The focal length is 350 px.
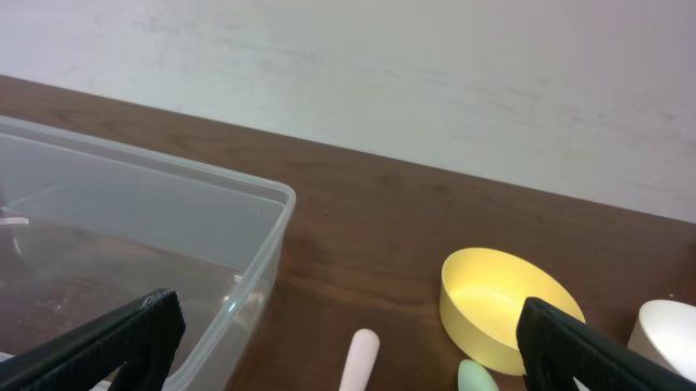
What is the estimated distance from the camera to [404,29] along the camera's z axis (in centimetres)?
50.9

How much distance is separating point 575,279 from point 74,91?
34.66 inches

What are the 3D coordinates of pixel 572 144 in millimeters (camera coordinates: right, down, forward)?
(359, -77, 552)

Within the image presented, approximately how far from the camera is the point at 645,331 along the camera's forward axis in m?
0.28

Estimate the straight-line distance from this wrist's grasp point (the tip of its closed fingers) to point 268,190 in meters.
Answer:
0.21

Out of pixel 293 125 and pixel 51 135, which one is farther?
pixel 293 125

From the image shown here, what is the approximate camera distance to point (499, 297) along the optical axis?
1.178 feet

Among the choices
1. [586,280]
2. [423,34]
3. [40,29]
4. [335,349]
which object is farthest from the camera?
[40,29]

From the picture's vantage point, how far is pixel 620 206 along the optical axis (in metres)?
0.59

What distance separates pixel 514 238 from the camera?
0.47m

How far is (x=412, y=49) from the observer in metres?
0.52

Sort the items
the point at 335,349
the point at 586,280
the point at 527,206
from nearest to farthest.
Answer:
the point at 335,349, the point at 586,280, the point at 527,206

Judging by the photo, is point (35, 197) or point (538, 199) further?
point (538, 199)

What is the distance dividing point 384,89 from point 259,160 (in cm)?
22.4

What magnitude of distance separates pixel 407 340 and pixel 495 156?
0.39 meters

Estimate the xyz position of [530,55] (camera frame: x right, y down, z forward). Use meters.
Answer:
(0.265, -0.198, 0.501)

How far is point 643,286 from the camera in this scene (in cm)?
41.8

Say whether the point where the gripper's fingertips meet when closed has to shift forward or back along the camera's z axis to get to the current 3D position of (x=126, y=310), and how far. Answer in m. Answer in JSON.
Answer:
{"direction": "back", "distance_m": 0.018}

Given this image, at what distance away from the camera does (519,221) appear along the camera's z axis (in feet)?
1.66

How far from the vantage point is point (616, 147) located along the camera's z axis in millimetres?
543

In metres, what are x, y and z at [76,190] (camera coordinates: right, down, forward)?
(-0.241, -0.003, 0.314)

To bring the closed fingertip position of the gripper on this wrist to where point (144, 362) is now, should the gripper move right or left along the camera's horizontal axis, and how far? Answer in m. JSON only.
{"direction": "left", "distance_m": 0.047}

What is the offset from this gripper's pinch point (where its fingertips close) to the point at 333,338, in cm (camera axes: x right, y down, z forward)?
(-0.9, 8.5, 19.6)

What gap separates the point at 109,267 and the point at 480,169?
1.751 feet

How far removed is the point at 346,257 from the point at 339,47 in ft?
1.08

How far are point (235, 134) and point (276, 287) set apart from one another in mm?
366

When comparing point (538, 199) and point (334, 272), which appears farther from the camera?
point (538, 199)
